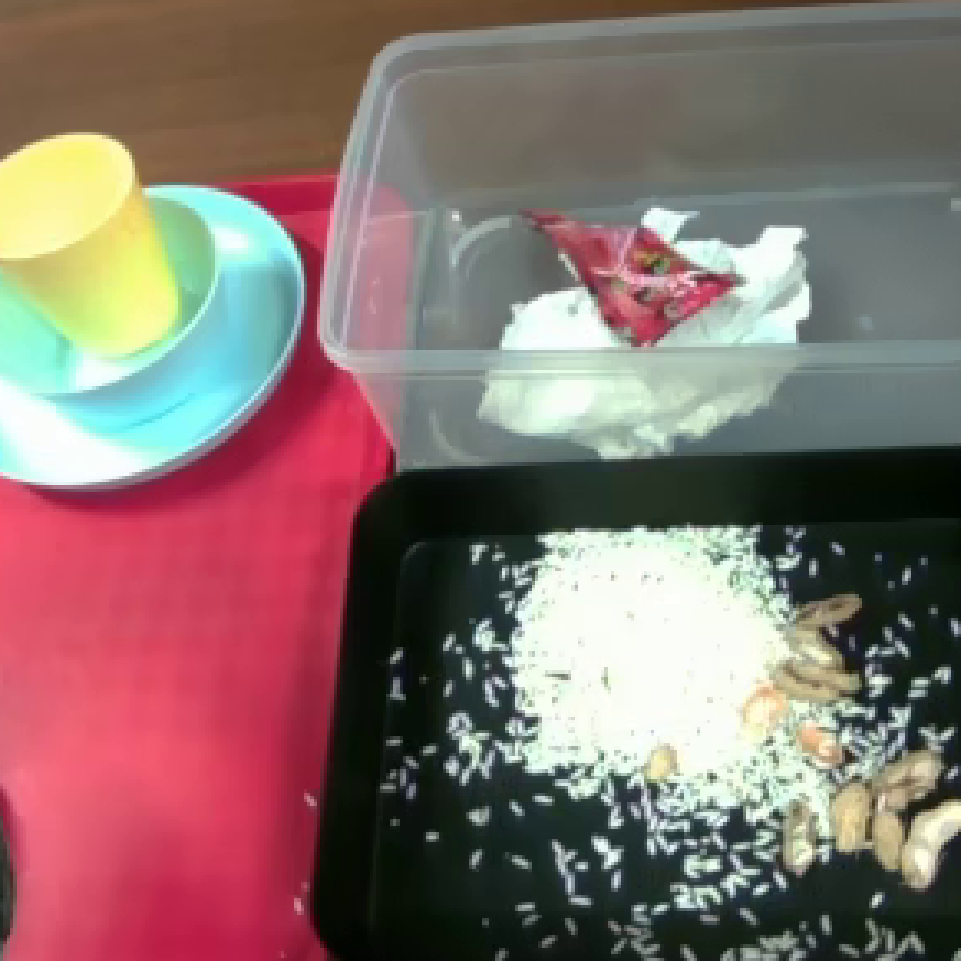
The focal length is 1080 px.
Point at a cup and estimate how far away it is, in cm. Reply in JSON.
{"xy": [57, 226], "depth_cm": 46.0}
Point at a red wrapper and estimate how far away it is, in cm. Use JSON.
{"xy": [645, 282], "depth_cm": 45.3}
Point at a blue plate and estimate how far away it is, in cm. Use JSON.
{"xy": [8, 427], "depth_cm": 50.9}
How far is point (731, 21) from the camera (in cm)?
45.8
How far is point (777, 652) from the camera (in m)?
0.410
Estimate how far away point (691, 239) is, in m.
0.516
